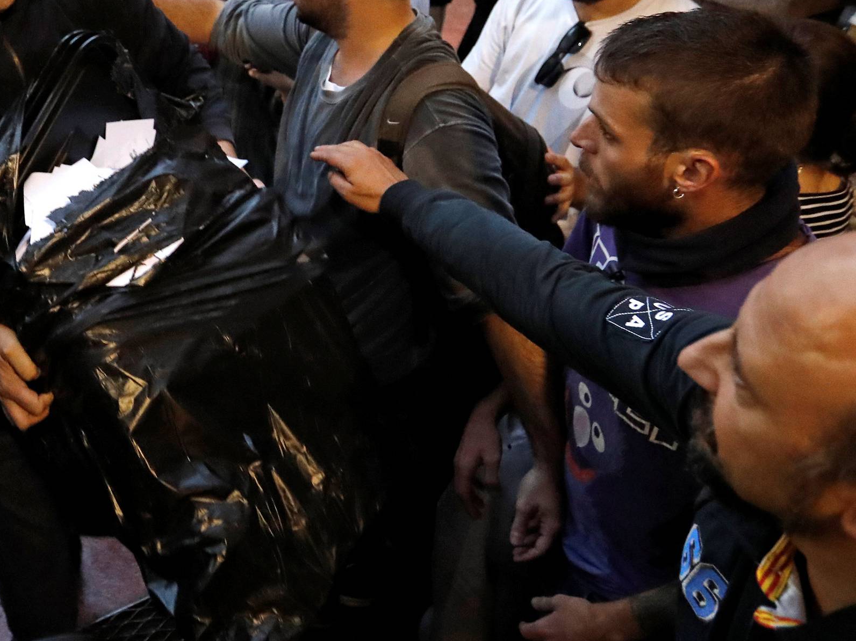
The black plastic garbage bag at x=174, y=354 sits 1.30 m from the camera.
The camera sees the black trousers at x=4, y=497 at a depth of 1.67 m.
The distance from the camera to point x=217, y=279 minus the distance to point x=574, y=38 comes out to -0.85 m.
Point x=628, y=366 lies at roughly 1.24 m from the camera.
